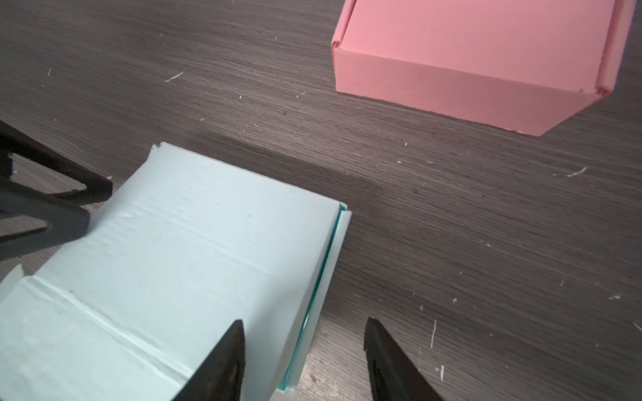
Q1. Work out how far the spot at pixel column 292, row 71 is from the camera's viewpoint. Use inches.
A1. 8.3 inches

Q2. Compare the spot at pixel column 221, row 222 with the spot at pixel column 407, row 126: which one is closer to the camera?
A2. the spot at pixel column 221, row 222

Q3. distance the spot at pixel column 292, row 73 and the spot at pixel column 133, row 253
Use inches.
A3. 7.2 inches

Q4. Judging from the image, how far is the spot at pixel column 221, row 222 from the spot at pixel column 493, row 103? Use inches.
A4. 7.3 inches

Q5. Which one's nearer, the spot at pixel column 292, row 73 or the spot at pixel column 493, row 103?
A5. the spot at pixel column 493, row 103

